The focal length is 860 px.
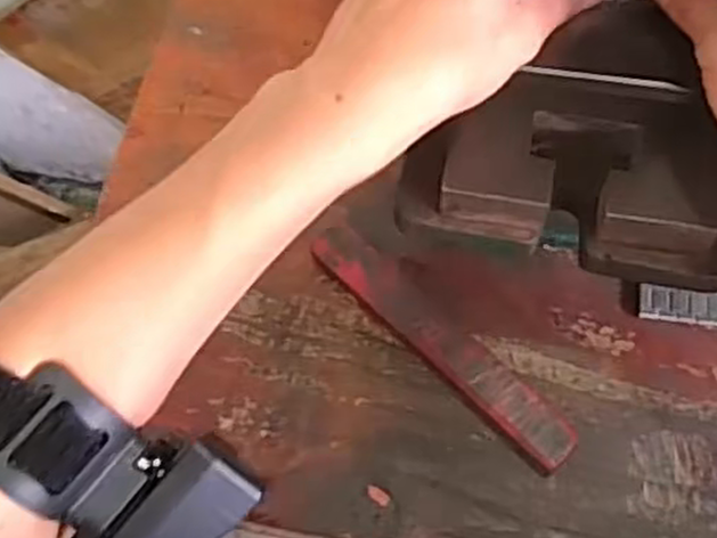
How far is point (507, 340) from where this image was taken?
1.304ft

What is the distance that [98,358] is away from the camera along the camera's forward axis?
257 mm

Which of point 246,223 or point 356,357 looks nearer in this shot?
point 246,223

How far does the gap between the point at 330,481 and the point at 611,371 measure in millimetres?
136

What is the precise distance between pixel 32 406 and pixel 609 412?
24.4 centimetres

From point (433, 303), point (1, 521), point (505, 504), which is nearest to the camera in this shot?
point (1, 521)

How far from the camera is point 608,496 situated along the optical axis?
36.6 cm

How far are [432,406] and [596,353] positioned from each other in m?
0.080

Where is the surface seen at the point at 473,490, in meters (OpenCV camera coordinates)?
(0.050, 0.096, 0.370)

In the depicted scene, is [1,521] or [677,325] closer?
[1,521]

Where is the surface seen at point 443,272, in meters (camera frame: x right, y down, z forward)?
(0.041, 0.002, 0.414)

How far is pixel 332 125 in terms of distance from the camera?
0.273 metres

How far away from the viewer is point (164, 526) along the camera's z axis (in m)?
0.274

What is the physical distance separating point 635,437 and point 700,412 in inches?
1.24

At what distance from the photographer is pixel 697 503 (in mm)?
361

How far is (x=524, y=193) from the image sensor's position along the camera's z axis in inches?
12.43

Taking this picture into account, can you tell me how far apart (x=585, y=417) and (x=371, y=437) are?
3.77 inches

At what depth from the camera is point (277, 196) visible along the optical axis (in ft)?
0.891

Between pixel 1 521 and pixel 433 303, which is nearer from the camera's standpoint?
pixel 1 521

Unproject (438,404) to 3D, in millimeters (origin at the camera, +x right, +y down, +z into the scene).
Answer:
(36, 61, 386)

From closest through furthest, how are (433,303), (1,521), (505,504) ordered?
1. (1,521)
2. (505,504)
3. (433,303)

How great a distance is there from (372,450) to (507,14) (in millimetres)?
195

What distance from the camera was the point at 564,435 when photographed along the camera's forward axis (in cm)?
36.6
